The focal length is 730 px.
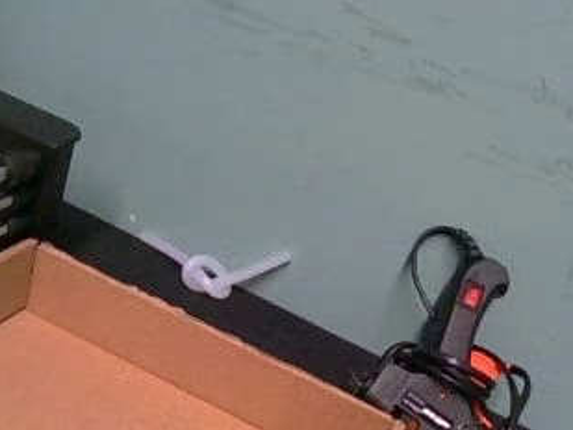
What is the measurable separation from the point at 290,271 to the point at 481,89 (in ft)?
0.511

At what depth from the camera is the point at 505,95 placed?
364 mm

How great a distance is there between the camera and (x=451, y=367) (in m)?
0.349

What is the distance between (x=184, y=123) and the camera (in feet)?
1.444

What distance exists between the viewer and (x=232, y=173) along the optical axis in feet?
1.435

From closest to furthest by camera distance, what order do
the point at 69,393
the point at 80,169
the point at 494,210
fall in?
1. the point at 69,393
2. the point at 494,210
3. the point at 80,169

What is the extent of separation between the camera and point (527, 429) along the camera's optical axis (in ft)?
1.354

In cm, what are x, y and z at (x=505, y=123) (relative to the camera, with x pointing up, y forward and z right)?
(4.7, 36.8, 11.2)

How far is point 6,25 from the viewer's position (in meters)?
0.470

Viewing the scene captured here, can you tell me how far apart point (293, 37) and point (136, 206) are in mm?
152

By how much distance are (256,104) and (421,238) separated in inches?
4.68

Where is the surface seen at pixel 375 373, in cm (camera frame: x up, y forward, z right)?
(-7.8, 35.4, 4.4)

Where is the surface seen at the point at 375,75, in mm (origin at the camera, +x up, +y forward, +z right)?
(73, 387, 47)

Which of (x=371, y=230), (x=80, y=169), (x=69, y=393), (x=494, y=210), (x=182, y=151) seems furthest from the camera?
(x=80, y=169)

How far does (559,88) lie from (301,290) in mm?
188

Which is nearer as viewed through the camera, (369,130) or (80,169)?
(369,130)

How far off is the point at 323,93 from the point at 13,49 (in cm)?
20.4

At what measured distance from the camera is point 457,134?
0.379 meters

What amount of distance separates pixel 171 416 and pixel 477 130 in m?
0.208

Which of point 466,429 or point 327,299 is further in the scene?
point 327,299

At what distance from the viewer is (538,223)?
37.6 centimetres

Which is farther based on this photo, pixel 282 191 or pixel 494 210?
pixel 282 191

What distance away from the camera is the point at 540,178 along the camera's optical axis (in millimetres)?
370
